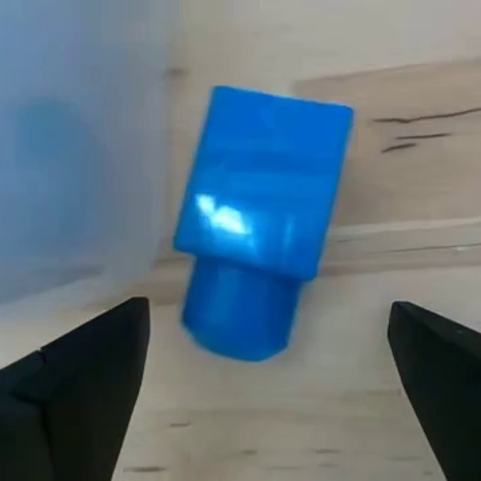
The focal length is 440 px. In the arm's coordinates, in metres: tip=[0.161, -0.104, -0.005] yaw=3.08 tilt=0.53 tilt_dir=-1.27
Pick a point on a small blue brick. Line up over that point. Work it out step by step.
Small blue brick: at (263, 221)
Going straight down, the gripper lands at: (272, 316)
Offset right in the picture ≈ 0.000 m
Offset up in the picture ≈ 0.021 m
Picture right, in the arm's axes = (cos(yaw), sin(yaw)) = (cos(3.08), sin(3.08)) = (-0.998, 0.062)
Picture up, in the arm's axes = (-sin(yaw), cos(yaw)) = (-0.062, -0.998)
Move = offset right * picture right + offset up * picture up = 0.000 * (-0.998, 0.062) + 0.021 * (-0.062, -0.998) = (-0.001, -0.021) m
New position = tip + move = (0.161, -0.104) + (-0.001, -0.021) = (0.160, -0.125) m
Distance to move = sqrt((-0.001)^2 + (-0.021)^2) = 0.021 m
Already lined up (within 0.02 m)? 0.021 >= 0.02, so no
